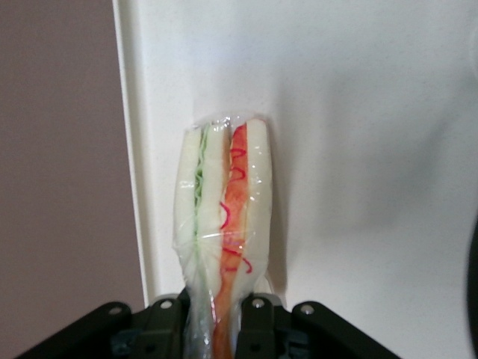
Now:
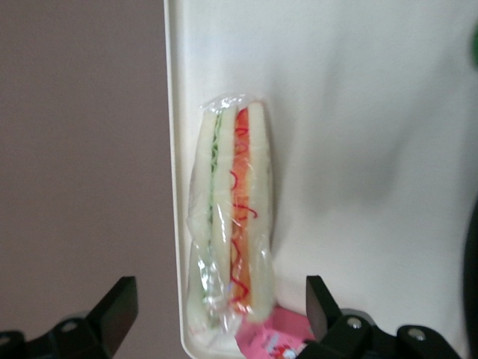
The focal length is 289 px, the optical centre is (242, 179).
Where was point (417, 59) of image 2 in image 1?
[427, 69]
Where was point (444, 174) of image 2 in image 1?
[460, 210]
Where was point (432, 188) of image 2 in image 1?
[446, 226]
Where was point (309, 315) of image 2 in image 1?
on the gripper
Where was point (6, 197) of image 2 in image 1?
out of view
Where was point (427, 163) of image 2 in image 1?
[439, 196]
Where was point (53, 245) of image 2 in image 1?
[14, 276]
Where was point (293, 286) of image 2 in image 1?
hidden
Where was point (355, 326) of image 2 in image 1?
on the gripper
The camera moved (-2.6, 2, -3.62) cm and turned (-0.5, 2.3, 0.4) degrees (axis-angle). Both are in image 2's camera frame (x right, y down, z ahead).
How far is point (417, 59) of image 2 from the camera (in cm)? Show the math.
In image 1: (427, 69)
Lens distortion: small
With the camera's turn undone = (427, 69) rotated by (0.5, -2.3, -0.4) degrees = (411, 68)
Disparity in y = 68 - 59 = 9 px, too small to triangulate
Estimated depth ~ 19.4 cm
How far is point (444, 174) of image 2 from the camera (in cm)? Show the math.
In image 1: (460, 210)
Lens distortion: small
With the camera's turn undone = (460, 210) rotated by (0.5, -2.3, -0.4) degrees = (442, 205)
Disparity in y = 205 - 174 = 31 px
Pixels from centre = 205 - 179 = 26 px
Depth = (focal length * move down - pixels from centre * move ahead) / disparity = (289 * 2 - 26 * (-3.62)) / 31 = (578 - (-94.12)) / 31 = 672.12 / 31 = 21.7 cm
